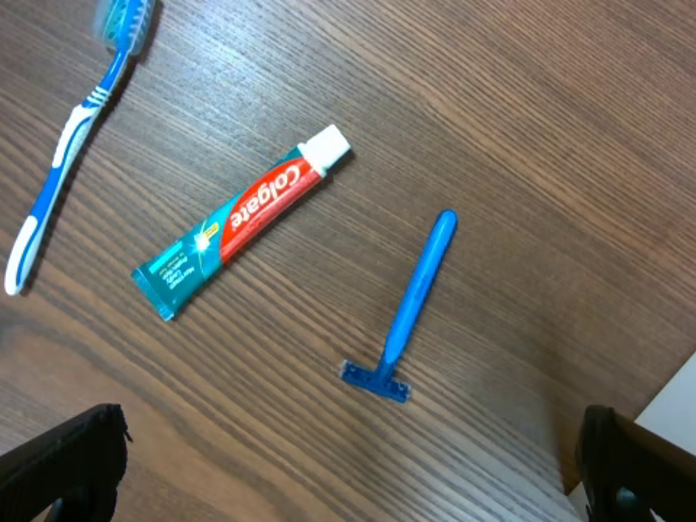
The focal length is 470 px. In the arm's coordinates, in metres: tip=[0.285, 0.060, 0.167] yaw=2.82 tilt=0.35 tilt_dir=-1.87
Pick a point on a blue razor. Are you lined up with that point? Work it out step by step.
Blue razor: pixel (374, 382)
Going straight down, the gripper lands at: (355, 286)
Gap right in the picture ≈ 0.011 m
Gap up in the picture ≈ -0.053 m
Picture right, in the arm's axes = (cos(yaw), sin(yaw)) = (cos(2.82), sin(2.82)) = (-0.949, 0.316)
Picture up, in the arm's axes = (-sin(yaw), cos(yaw)) = (-0.316, -0.949)
Move = gap right × picture right + gap up × picture up = 0.011 × (-0.949, 0.316) + (-0.053) × (-0.316, -0.949) = (0.006, 0.054) m
Goal = tip + move = (0.285, 0.060) + (0.006, 0.054) = (0.291, 0.114) m
Distance to move = √(0.006² + 0.054²) = 0.054 m
Lined up (within 0.02 m)? 0.054 ≥ 0.02, so no
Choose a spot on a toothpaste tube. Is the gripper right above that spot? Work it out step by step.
Toothpaste tube: pixel (171, 276)
Going straight down, the gripper lands at: (355, 286)
Gap right in the picture ≈ -0.102 m
Gap up in the picture ≈ 0.007 m
Picture right, in the arm's axes = (cos(yaw), sin(yaw)) = (cos(2.82), sin(2.82)) = (-0.949, 0.316)
Picture up, in the arm's axes = (-sin(yaw), cos(yaw)) = (-0.316, -0.949)
Move = gap right × picture right + gap up × picture up = -0.102 × (-0.949, 0.316) + 0.007 × (-0.316, -0.949) = (0.095, -0.039) m
Goal = tip + move = (0.285, 0.060) + (0.095, -0.039) = (0.380, 0.021) m
Distance to move = √(0.095² + (-0.039)²) = 0.103 m
Lined up (within 0.02 m)? 0.103 ≥ 0.02, so no
